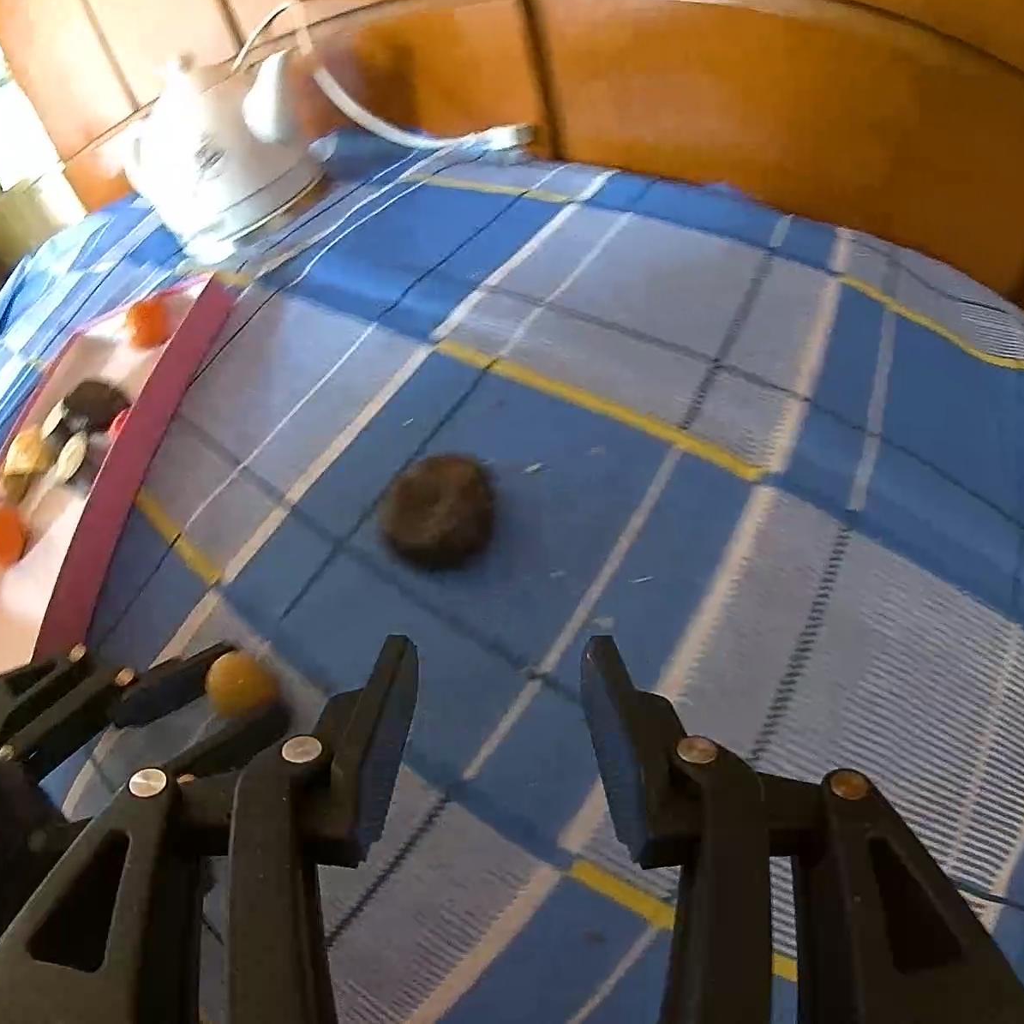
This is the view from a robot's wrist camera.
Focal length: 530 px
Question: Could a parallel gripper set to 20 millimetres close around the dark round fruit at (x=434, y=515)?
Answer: nope

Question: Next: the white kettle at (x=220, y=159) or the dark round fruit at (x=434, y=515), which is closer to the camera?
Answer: the dark round fruit

